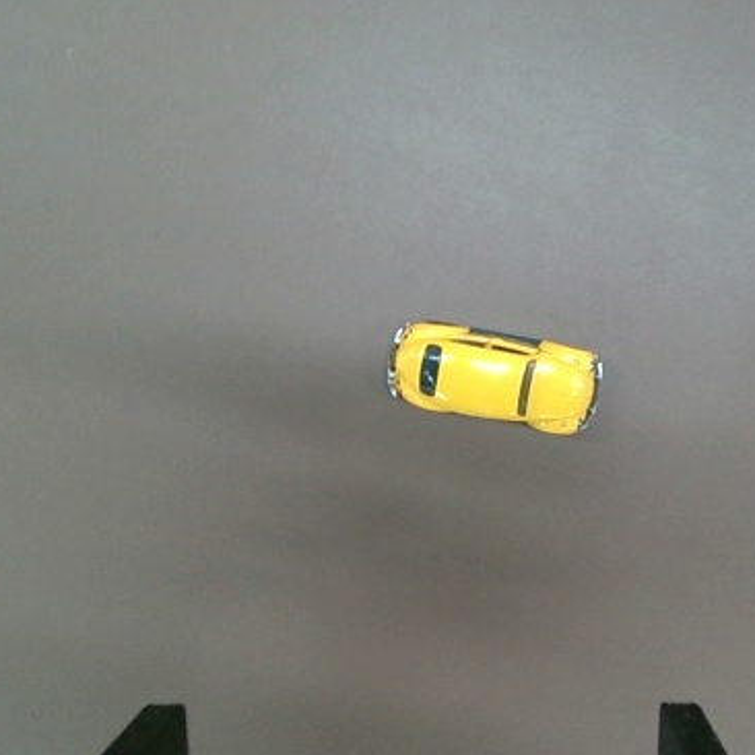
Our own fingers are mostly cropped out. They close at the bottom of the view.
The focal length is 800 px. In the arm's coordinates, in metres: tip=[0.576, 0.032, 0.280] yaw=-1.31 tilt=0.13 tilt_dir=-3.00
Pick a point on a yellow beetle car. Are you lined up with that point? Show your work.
Yellow beetle car: at (444, 368)
Going straight down, the gripper lands at: (465, 423)
Offset right in the image ≈ -0.009 m
Offset up in the image ≈ 0.036 m
Image right, in the arm's axes = (cos(yaw), sin(yaw)) = (cos(-1.31), sin(-1.31)) = (0.258, -0.966)
Image up, in the arm's axes = (-sin(yaw), cos(yaw)) = (0.966, 0.258)
Move = offset right × image right + offset up × image up = -0.009 × (0.258, -0.966) + 0.036 × (0.966, 0.258) = (0.032, 0.018) m
New position = tip + move = (0.576, 0.032) + (0.032, 0.018) = (0.608, 0.050) m
Length of the move = √(0.032² + 0.018²) = 0.037 m
Lined up (within 0.02 m)? 0.037 ≥ 0.02, so no
